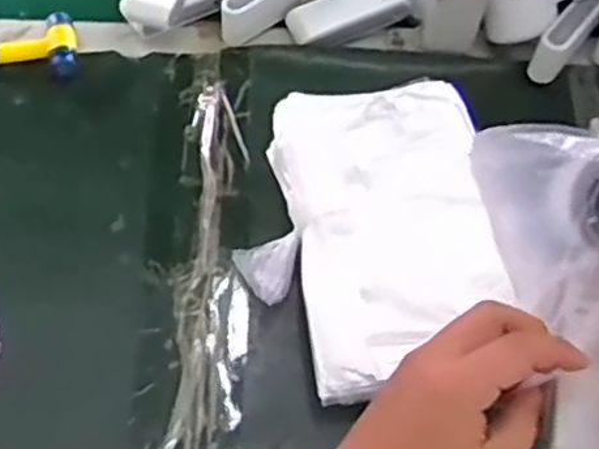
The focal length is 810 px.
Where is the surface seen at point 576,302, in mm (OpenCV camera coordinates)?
(142, 41, 432)

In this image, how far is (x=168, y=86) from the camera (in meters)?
0.69

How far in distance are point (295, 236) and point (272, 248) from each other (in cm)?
2.1

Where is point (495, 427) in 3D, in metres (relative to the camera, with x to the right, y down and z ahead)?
(0.096, 0.101, 0.404)

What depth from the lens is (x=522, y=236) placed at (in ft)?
1.45

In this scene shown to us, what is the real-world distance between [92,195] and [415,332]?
0.912 ft

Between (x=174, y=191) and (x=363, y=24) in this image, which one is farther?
(x=363, y=24)

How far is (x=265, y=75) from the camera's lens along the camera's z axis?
0.69 m

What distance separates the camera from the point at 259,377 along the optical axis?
546mm

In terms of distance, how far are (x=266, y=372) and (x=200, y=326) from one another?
58 mm

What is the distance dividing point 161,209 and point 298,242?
123 mm

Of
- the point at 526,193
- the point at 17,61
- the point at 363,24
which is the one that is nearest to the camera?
the point at 526,193

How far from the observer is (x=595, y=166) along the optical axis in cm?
41.5

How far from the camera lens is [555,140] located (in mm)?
428

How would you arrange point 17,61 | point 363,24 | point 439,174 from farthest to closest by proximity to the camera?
point 363,24, point 17,61, point 439,174

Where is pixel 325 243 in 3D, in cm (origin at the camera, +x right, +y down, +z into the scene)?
(1.7, 1.3, 55.5)

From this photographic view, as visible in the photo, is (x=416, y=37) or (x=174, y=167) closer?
(x=174, y=167)

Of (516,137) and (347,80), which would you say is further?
(347,80)

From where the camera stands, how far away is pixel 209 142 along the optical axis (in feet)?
2.14

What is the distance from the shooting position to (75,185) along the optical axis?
2.067 feet

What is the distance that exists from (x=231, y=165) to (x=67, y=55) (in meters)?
0.17

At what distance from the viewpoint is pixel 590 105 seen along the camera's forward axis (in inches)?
28.37

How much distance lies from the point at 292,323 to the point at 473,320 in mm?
195
